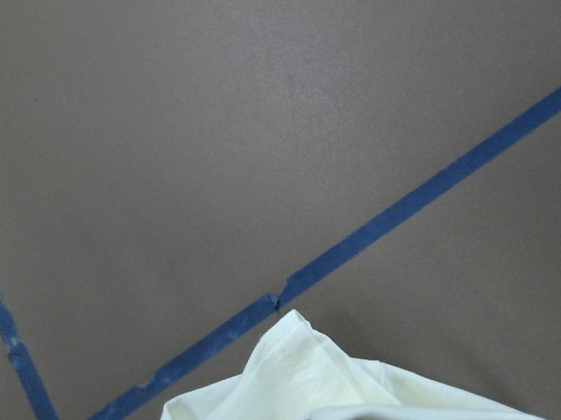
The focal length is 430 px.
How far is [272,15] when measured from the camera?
0.851 feet

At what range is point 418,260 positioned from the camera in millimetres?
207

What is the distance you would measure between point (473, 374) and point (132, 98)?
0.769 feet

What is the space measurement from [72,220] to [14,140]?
71mm

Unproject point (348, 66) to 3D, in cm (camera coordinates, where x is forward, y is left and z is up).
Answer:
(24.2, -3.8, 8.0)

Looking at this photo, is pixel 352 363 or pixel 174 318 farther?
pixel 174 318

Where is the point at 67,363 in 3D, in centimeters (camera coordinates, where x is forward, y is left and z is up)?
(22.2, 11.0, -8.0)

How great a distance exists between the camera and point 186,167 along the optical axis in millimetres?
242

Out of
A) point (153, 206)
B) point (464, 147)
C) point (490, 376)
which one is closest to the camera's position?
point (490, 376)

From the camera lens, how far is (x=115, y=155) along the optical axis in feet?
0.825

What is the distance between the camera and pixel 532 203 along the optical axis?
0.674ft

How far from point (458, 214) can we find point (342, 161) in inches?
2.48

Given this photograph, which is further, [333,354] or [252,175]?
[252,175]

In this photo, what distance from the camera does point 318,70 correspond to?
24.4 centimetres

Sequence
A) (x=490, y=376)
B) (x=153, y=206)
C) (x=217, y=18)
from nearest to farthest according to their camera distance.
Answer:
(x=490, y=376), (x=153, y=206), (x=217, y=18)

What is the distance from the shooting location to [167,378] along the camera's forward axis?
8.33 inches

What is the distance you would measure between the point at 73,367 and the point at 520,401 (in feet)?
0.698

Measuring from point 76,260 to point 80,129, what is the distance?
0.080m

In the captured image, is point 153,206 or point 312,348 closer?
point 312,348

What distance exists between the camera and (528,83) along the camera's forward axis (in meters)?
0.222

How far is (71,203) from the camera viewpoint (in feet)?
0.813

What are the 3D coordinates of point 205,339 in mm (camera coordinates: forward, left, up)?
(214, 37, -64)

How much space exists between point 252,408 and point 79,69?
0.741 feet
